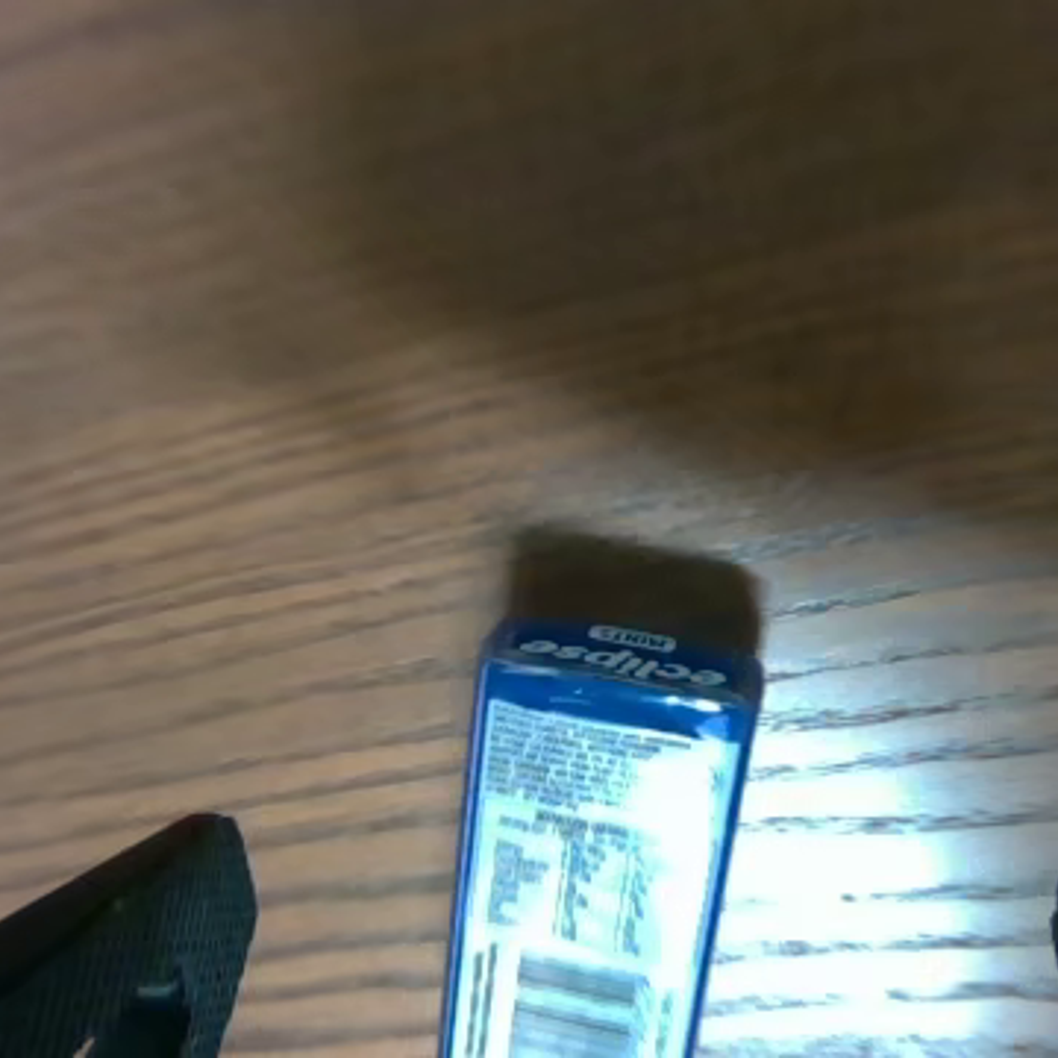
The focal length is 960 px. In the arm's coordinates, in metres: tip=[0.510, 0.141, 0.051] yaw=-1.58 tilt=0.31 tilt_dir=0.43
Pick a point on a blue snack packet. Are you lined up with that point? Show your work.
Blue snack packet: at (615, 706)
Where the gripper would land: (672, 740)
Gap right in the image ~ -0.008 m
Gap up in the image ~ 0.004 m
Image right, in the arm's axes = (cos(yaw), sin(yaw)) = (cos(-1.58), sin(-1.58)) = (-0.009, -1.000)
Image up, in the arm's axes = (-sin(yaw), cos(yaw)) = (1.000, -0.009)
Move = gap right * image right + gap up * image up = -0.008 * (-0.009, -1.000) + 0.004 * (1.000, -0.009) = (0.004, 0.008) m
Goal = tip + move = (0.510, 0.141) + (0.004, 0.008) = (0.514, 0.149) m
Length of the move = sqrt(0.004**2 + 0.008**2) = 0.009 m
Lined up (within 0.02 m)? 0.009 < 0.02, so yes
